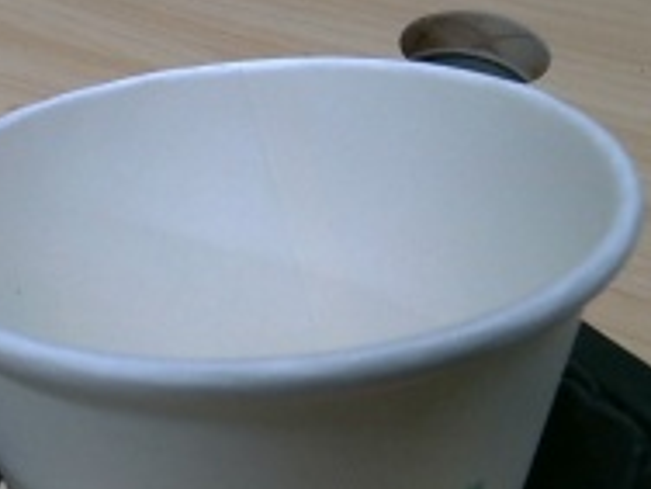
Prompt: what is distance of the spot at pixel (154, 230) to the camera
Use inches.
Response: 3.7 inches.

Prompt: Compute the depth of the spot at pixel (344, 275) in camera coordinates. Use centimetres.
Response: 9.9 centimetres.

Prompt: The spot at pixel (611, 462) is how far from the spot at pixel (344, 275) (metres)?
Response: 0.037 metres.

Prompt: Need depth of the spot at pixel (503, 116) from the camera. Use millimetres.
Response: 85 millimetres.

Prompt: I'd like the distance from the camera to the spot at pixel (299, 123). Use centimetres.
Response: 9.6 centimetres.

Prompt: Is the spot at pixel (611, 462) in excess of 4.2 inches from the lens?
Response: Nope.

